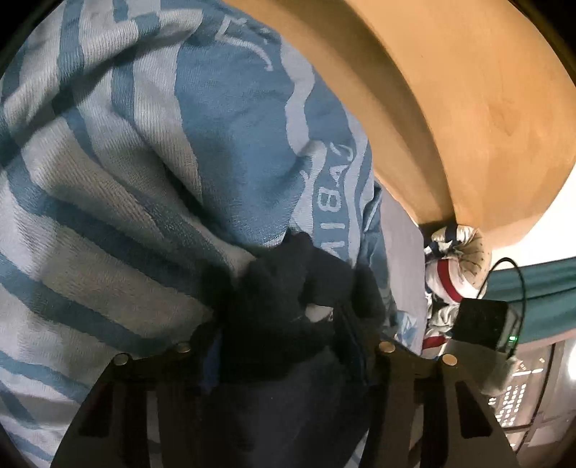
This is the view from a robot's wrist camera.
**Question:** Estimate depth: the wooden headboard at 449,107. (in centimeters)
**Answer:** 14.9cm from the camera.

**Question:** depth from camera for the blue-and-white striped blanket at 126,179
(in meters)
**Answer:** The blue-and-white striped blanket at 126,179 sits about 0.070m away.

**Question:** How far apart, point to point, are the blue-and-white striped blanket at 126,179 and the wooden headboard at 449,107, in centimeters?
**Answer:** Somewhere around 27.5cm.

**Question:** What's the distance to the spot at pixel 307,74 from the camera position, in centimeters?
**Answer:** It's 14.7cm away.

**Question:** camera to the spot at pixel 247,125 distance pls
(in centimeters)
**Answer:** The camera is 11.3cm from the spot at pixel 247,125.

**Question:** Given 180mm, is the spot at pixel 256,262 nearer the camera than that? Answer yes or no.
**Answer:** yes

